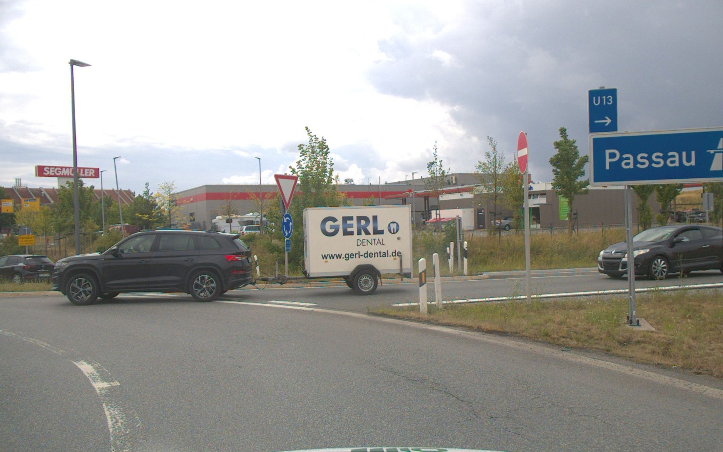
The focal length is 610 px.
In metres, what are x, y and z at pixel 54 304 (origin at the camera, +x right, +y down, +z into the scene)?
(-7.51, 1.88, 14.60)

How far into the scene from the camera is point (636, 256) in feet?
53.0

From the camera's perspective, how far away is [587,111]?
922 cm

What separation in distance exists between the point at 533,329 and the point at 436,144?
109 ft

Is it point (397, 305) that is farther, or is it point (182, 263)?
point (182, 263)

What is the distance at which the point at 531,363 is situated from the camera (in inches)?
267

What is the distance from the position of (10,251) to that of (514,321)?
47742 millimetres

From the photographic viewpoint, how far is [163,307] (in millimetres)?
13198

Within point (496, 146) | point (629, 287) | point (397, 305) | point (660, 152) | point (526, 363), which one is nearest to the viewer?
point (526, 363)

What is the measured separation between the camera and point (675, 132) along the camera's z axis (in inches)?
351

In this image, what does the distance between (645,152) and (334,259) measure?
7.89m

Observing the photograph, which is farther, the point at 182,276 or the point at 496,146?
the point at 496,146

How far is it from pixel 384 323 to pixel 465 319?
1.32 m

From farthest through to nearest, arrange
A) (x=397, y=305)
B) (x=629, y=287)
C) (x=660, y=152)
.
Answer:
(x=629, y=287), (x=397, y=305), (x=660, y=152)

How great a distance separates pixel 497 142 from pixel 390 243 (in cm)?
2235

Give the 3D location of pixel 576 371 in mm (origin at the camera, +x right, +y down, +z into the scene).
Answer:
(2180, 1485, 6344)

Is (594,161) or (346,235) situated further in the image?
(346,235)

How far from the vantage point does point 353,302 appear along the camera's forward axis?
43.6 ft

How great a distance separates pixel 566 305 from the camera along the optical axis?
10899mm

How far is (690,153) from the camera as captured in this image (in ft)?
29.1

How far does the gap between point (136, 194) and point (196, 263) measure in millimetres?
63632

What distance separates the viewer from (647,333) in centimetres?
836

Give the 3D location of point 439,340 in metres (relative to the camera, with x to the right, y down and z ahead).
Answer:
(0.99, 1.55, 8.34)
